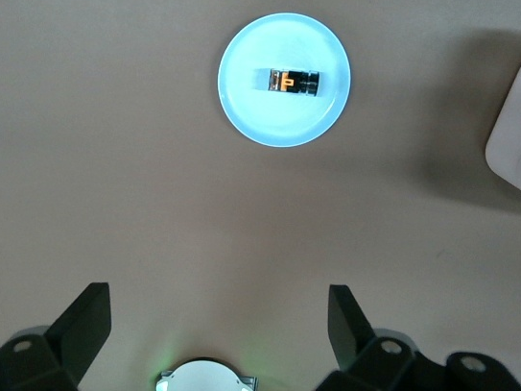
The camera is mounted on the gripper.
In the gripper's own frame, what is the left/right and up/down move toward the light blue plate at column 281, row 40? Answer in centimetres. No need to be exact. right 6, up 20
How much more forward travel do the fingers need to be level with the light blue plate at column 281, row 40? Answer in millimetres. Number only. 373
